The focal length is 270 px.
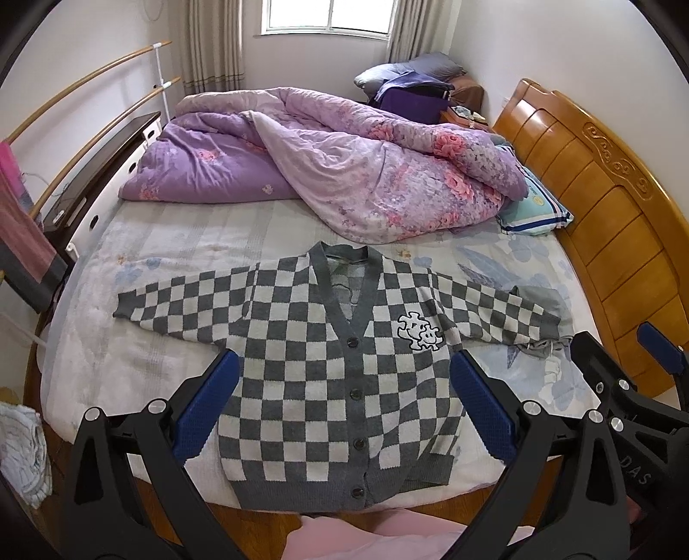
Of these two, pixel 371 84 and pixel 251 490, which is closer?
pixel 251 490

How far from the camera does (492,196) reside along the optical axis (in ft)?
2.724

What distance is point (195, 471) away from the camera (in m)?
0.390

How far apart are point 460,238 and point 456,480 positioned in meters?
0.769

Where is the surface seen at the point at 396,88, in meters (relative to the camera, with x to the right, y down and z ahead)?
(0.400, -1.468, 1.640)

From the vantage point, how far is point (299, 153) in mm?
798

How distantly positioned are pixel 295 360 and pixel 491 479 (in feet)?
1.942

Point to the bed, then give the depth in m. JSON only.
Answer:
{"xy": [142, 267], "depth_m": 0.650}

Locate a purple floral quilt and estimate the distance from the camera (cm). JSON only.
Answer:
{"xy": [336, 159], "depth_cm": 83.3}

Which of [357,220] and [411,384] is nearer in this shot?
[411,384]

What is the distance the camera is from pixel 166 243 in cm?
71.6

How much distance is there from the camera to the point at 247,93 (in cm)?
104.2

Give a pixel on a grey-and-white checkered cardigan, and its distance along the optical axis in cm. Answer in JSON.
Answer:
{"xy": [327, 379], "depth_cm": 55.1}

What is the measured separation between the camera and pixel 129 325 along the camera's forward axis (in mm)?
546

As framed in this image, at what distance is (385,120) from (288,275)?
28.68 inches

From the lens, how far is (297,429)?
479 mm

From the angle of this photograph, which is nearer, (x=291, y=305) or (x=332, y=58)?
(x=291, y=305)

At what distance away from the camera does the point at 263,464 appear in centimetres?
42.8

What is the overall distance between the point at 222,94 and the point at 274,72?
6.076 feet

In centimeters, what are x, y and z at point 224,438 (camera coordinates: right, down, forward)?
(-25.6, 34.2, 44.3)
